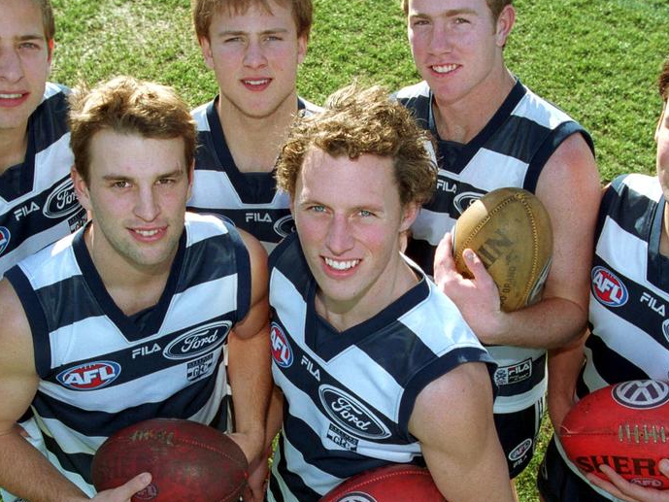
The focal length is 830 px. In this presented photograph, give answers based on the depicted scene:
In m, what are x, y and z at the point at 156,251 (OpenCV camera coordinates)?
(-0.57, 0.00, 2.63)

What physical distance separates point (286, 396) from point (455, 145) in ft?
3.84

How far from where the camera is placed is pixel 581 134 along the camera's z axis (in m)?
3.16

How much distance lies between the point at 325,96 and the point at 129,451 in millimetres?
4433

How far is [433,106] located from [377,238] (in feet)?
3.60

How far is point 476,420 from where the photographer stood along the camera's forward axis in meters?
2.38

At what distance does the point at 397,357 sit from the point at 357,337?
0.53ft

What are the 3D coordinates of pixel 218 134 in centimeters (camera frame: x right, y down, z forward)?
(-48, -48, 341)

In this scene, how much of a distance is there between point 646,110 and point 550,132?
154 inches

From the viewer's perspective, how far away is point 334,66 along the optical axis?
7.00 meters

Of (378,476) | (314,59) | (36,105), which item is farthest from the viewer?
(314,59)

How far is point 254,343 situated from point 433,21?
141 centimetres

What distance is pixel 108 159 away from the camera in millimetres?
2655

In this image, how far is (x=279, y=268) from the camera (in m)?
2.91

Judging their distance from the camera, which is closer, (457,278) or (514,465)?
(457,278)

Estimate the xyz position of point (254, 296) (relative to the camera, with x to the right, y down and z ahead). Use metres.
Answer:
(-0.29, 0.16, 2.97)

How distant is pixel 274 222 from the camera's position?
3.43m

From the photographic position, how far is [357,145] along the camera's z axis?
255cm

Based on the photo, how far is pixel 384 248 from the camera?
8.32ft

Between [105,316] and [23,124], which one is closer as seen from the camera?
[105,316]

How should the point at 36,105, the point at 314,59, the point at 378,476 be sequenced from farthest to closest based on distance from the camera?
1. the point at 314,59
2. the point at 36,105
3. the point at 378,476

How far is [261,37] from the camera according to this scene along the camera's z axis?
3339 mm

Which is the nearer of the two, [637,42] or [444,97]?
[444,97]
